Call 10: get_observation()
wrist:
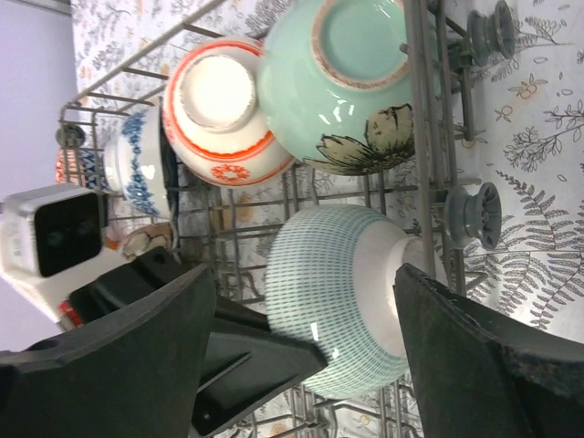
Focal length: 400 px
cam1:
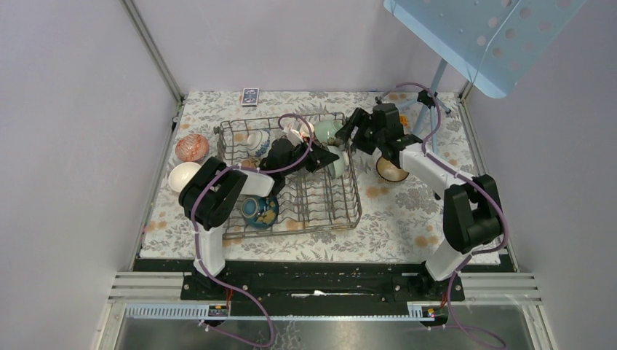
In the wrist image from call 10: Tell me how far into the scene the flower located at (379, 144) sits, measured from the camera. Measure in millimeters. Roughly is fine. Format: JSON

{"answer_mm": 216}

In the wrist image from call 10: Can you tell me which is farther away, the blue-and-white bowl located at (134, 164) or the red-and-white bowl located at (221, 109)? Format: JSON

{"answer": "blue-and-white bowl"}

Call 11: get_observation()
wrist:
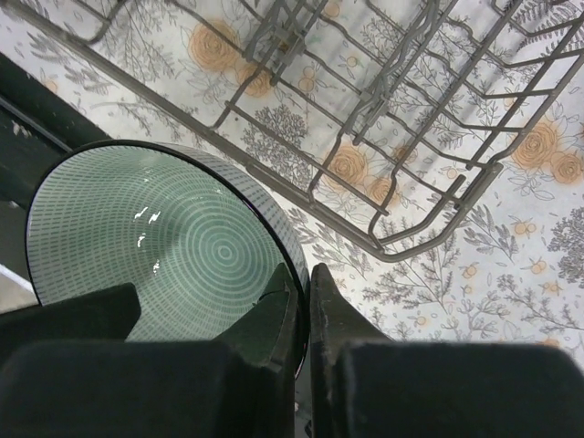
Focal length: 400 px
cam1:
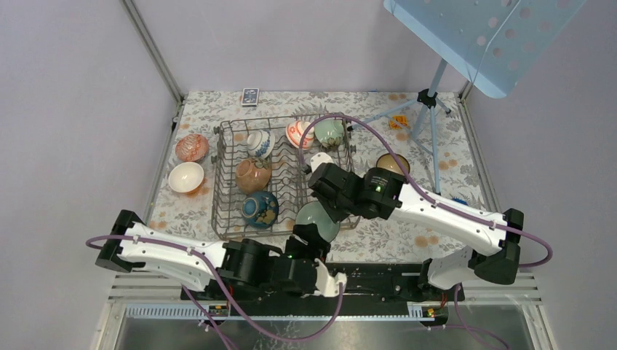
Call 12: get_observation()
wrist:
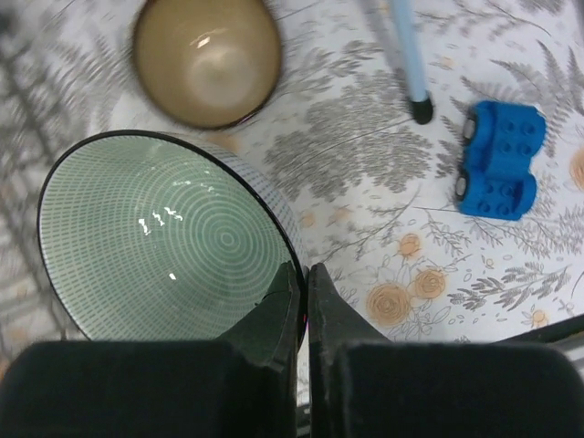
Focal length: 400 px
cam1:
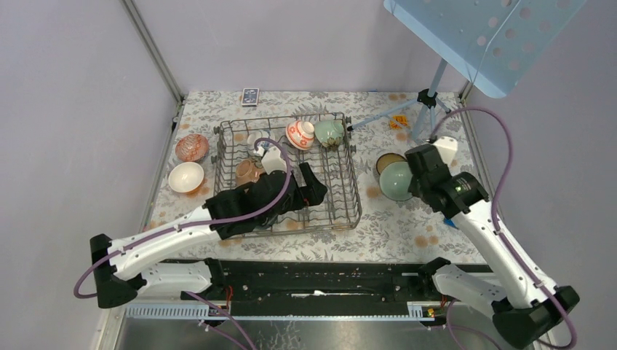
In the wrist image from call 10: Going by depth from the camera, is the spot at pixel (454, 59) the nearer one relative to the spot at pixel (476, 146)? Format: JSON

{"answer": true}

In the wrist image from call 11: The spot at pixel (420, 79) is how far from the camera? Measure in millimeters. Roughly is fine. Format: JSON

{"answer_mm": 328}

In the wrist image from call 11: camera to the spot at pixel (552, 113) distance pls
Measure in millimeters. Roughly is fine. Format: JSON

{"answer_mm": 337}

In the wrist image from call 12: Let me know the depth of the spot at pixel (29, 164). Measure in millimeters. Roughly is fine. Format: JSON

{"answer_mm": 354}

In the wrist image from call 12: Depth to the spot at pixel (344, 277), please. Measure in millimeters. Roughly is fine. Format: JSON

{"answer_mm": 350}

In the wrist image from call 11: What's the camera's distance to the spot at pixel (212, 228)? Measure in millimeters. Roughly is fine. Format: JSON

{"answer_mm": 172}

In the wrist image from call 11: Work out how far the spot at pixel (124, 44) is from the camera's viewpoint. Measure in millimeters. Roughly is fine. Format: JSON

{"answer_mm": 320}

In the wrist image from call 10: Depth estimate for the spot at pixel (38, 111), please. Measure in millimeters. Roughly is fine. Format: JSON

{"answer_mm": 676}

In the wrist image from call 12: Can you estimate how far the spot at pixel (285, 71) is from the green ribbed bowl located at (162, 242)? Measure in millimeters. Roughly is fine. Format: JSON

{"answer_mm": 215}

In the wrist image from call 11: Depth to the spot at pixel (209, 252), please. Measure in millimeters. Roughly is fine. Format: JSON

{"answer_mm": 178}

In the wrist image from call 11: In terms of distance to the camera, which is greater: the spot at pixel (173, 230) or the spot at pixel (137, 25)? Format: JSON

{"answer": "spot at pixel (137, 25)"}

